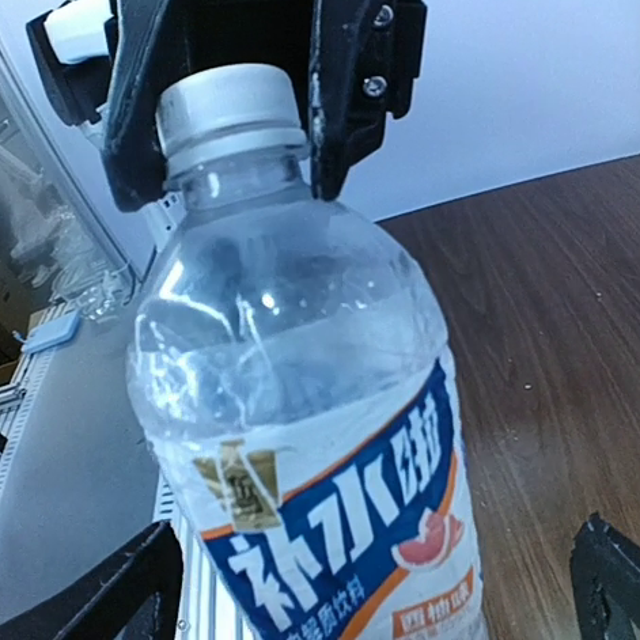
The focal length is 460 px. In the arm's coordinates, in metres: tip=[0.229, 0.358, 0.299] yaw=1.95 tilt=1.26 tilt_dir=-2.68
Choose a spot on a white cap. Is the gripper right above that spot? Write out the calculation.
White cap: at (235, 109)
Where the gripper would land: (378, 557)
Gap right in the image ≈ -0.005 m
Gap up in the image ≈ 0.048 m
Image right, in the arm's axes = (cos(yaw), sin(yaw)) = (cos(1.95), sin(1.95)) = (-0.370, 0.929)
Image up, in the arm's axes = (-sin(yaw), cos(yaw)) = (-0.929, -0.370)
Move = gap right × image right + gap up × image up = -0.005 × (-0.370, 0.929) + 0.048 × (-0.929, -0.370) = (-0.043, -0.022) m
Target = tip + move = (0.229, 0.358) + (-0.043, -0.022) = (0.186, 0.336) m
Length of the move = √((-0.043)² + (-0.022)²) = 0.048 m
Lined up (within 0.02 m)? 0.048 ≥ 0.02, so no
